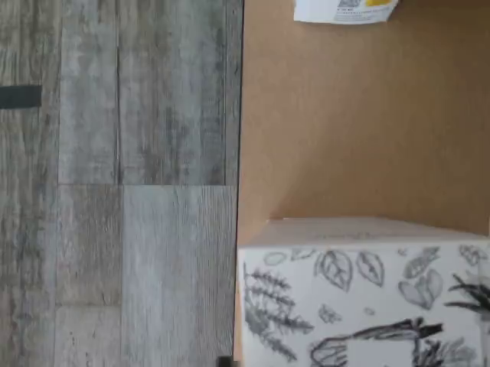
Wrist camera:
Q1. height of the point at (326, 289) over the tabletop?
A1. 18.2 centimetres

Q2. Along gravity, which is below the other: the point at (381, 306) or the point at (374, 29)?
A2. the point at (374, 29)

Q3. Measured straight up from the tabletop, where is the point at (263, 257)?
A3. 18.1 centimetres

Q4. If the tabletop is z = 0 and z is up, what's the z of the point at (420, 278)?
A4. 18.3 centimetres

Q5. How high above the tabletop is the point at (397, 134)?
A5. 0.0 centimetres

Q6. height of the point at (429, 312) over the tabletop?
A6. 18.4 centimetres

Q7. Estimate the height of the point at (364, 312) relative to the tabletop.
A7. 18.3 centimetres

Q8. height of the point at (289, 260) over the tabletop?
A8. 18.1 centimetres

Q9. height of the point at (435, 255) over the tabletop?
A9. 18.2 centimetres

